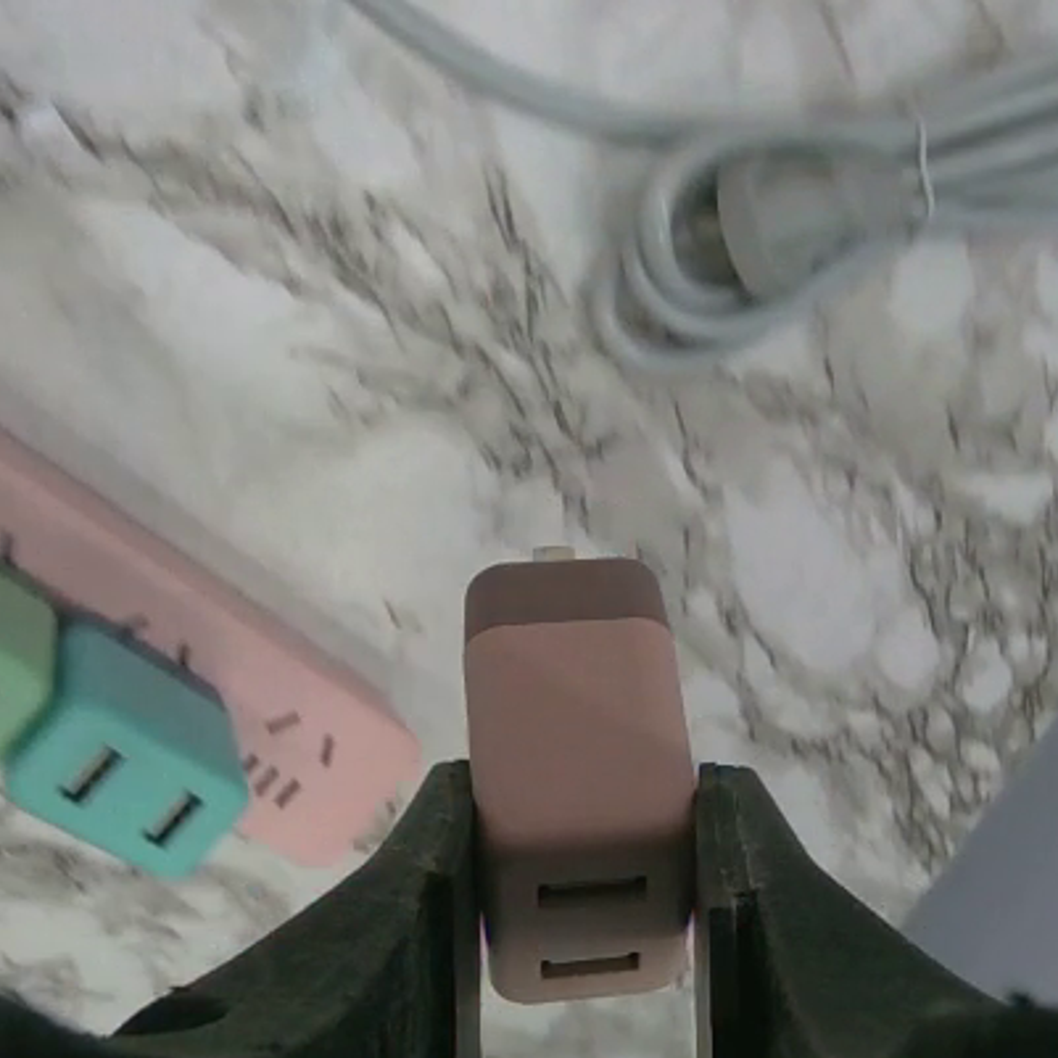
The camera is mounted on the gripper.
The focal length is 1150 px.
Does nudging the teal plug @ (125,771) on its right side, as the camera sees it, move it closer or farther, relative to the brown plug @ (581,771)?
farther
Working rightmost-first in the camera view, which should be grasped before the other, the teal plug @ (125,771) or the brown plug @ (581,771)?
the brown plug
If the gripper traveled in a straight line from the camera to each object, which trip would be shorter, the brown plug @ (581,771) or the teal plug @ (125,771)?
the brown plug
